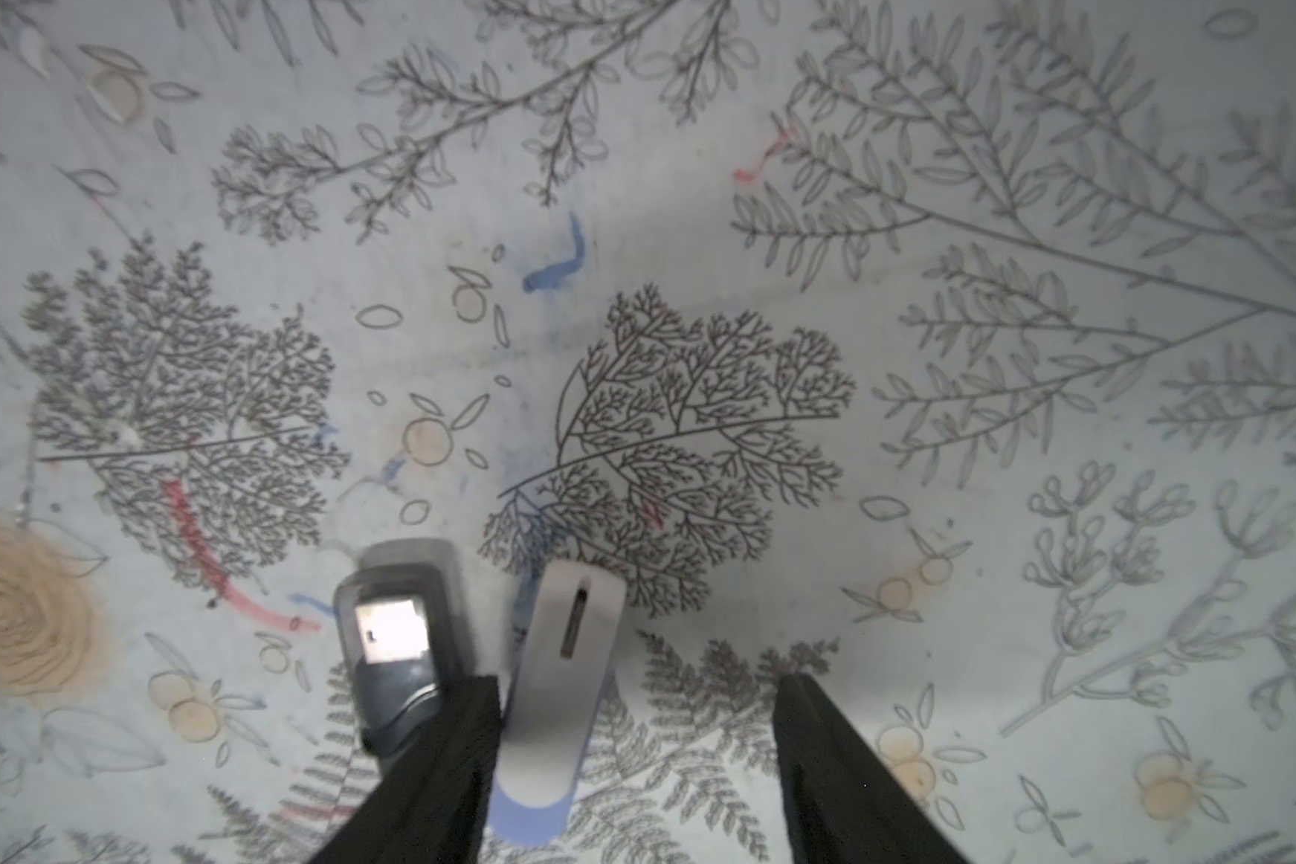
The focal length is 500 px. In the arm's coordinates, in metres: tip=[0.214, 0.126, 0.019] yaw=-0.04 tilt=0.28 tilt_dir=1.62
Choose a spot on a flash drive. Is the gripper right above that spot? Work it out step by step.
Flash drive: pixel (567, 645)
Where the gripper would land: (641, 668)
Gap right in the picture ≈ -0.014 m
Gap up in the picture ≈ 0.008 m
Picture right, in the arm's axes = (cos(yaw), sin(yaw)) = (cos(-0.04), sin(-0.04)) = (0.999, -0.040)
Picture up, in the arm's axes = (-sin(yaw), cos(yaw)) = (0.040, 0.999)
Move = gap right × picture right + gap up × picture up = -0.014 × (0.999, -0.040) + 0.008 × (0.040, 0.999) = (-0.014, 0.009) m
Target = tip + move = (0.214, 0.126) + (-0.014, 0.009) = (0.200, 0.135) m
Distance to move = √((-0.014)² + 0.009²) = 0.017 m
Lined up (within 0.02 m)? 0.017 < 0.02, so yes
